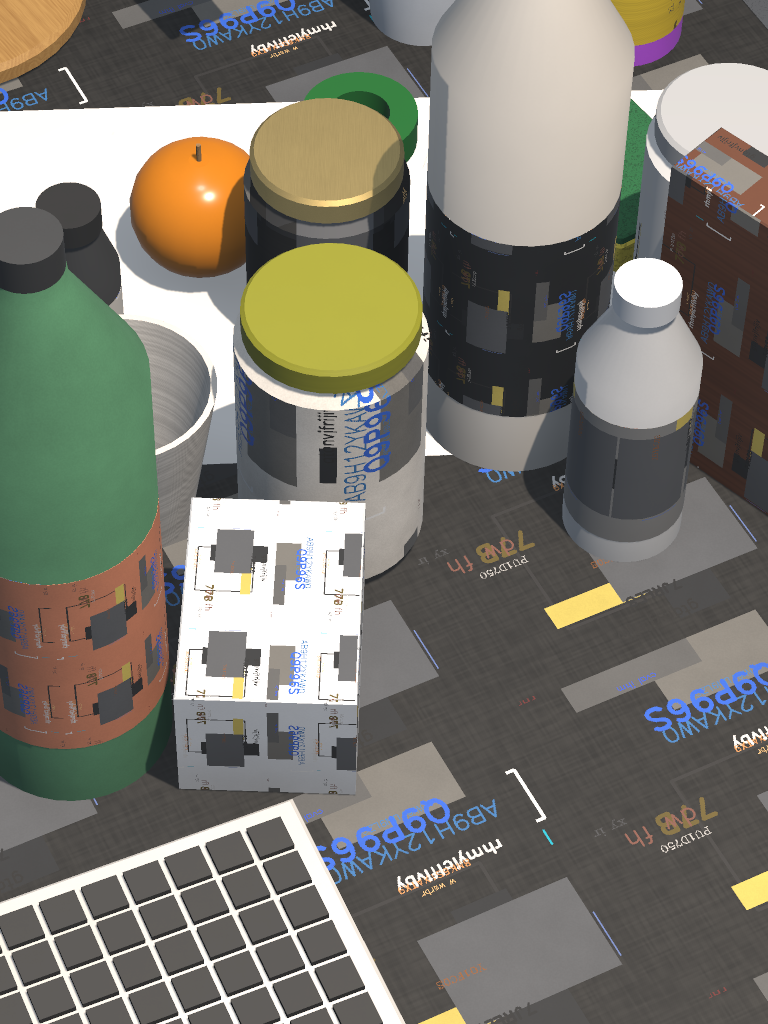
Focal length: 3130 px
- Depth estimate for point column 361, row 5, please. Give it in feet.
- approx. 5.6 ft
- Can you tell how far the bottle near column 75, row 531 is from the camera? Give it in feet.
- approx. 4.1 ft
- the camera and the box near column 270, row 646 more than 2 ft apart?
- yes
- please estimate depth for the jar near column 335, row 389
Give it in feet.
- approx. 4.4 ft
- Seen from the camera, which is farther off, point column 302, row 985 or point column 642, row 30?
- point column 642, row 30
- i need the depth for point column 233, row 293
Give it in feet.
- approx. 5.2 ft
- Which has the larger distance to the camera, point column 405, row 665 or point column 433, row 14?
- point column 433, row 14
